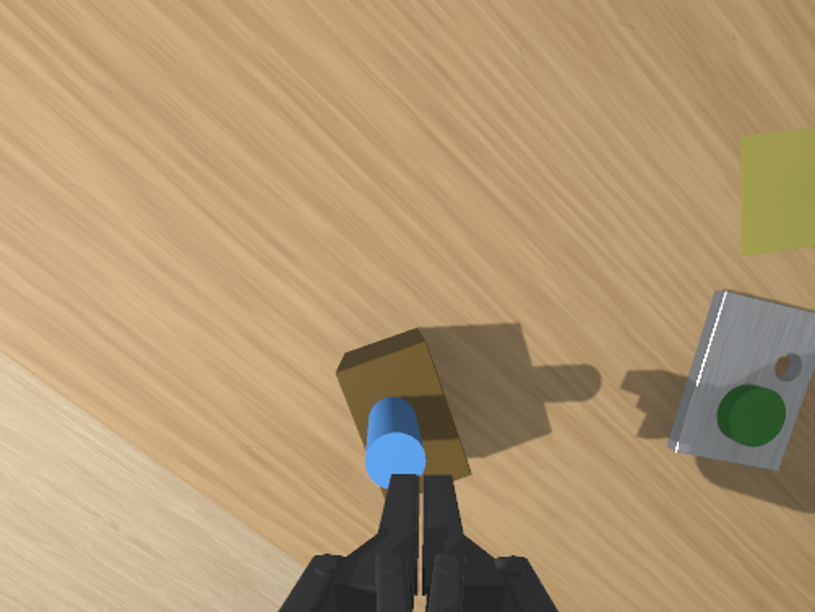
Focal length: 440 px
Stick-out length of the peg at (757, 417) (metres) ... 0.010
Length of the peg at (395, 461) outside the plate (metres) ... 0.045
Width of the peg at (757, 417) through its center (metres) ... 0.035
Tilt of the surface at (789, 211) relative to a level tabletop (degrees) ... 0
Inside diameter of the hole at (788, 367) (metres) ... 0.018
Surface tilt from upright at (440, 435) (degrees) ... 90
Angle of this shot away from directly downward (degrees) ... 5
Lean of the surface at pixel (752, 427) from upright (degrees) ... 90
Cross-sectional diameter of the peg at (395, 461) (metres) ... 0.021
